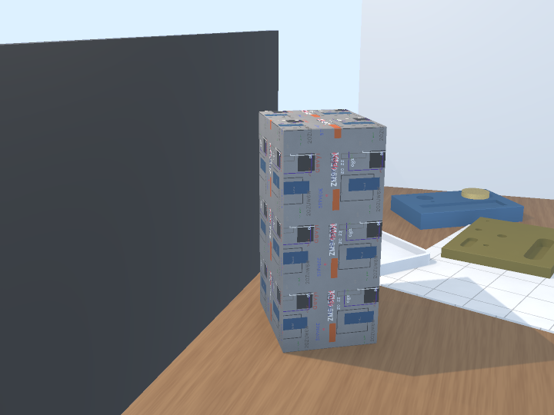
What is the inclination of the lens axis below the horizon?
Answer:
About 16°.
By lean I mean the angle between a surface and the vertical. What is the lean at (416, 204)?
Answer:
About 89°.
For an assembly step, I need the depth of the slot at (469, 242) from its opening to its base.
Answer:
About 0.5 cm.
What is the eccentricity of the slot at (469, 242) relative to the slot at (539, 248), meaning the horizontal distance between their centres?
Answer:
About 10.3 cm.
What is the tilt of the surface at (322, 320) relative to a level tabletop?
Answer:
About 90°.
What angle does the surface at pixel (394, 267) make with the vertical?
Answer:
About 0°.
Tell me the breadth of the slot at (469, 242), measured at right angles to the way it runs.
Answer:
About 1.7 cm.
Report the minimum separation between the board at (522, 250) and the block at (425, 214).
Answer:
About 0.8 cm.
